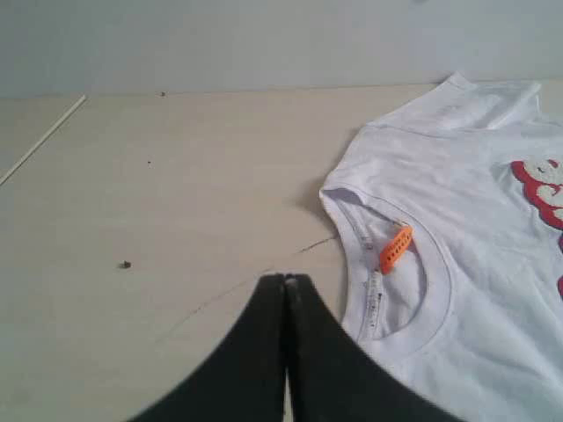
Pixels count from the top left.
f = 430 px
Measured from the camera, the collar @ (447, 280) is 13.3 inches away.
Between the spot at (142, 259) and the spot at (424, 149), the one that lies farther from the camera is the spot at (424, 149).
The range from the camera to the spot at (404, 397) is 2.5 inches.
